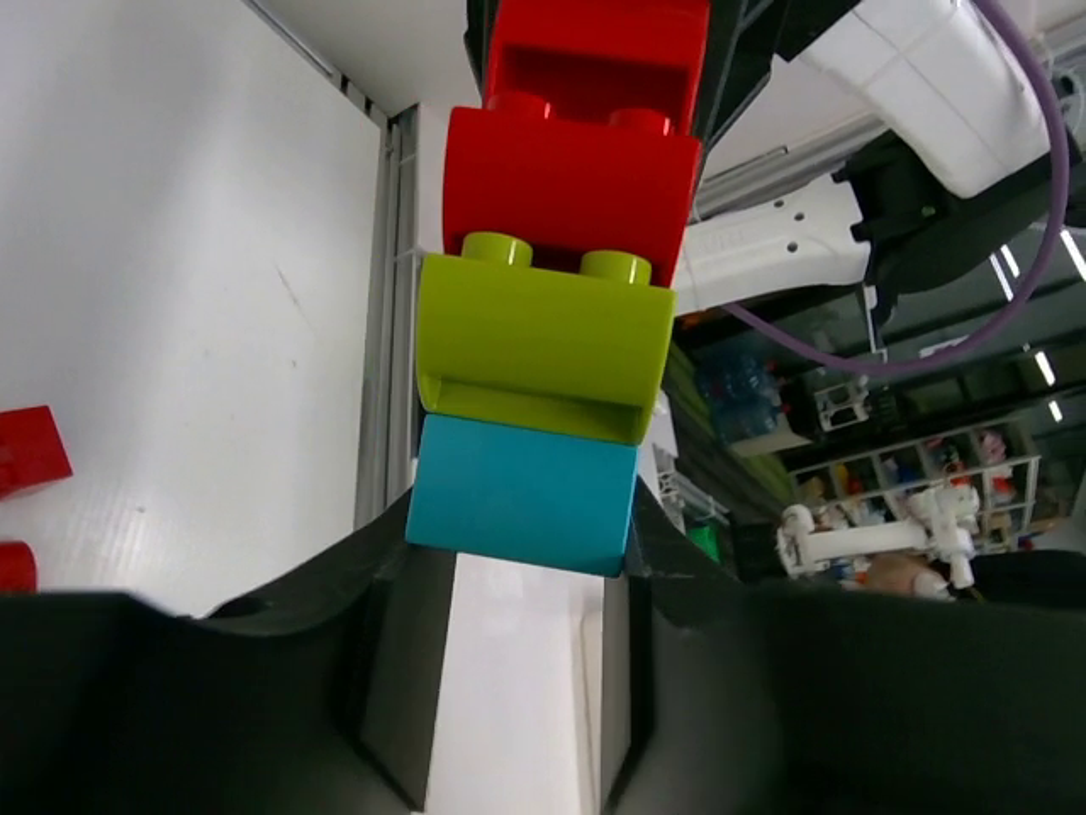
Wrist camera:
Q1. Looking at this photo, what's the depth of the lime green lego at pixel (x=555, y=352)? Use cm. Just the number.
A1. 8.8

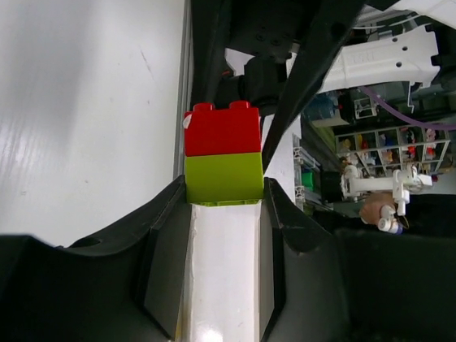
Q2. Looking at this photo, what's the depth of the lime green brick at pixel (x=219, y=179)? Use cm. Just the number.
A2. 13.0

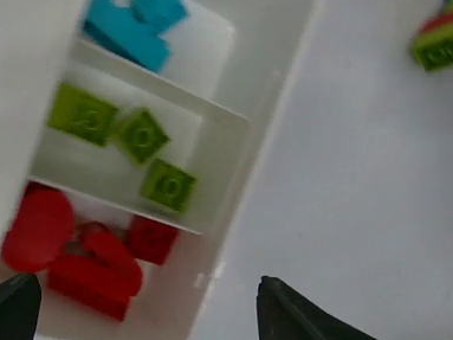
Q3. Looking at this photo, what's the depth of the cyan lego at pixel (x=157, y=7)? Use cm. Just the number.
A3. 32.4

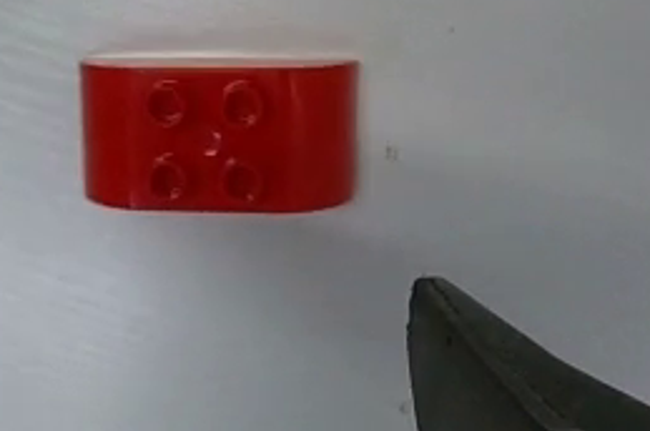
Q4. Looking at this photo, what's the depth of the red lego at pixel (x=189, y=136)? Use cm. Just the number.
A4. 21.2

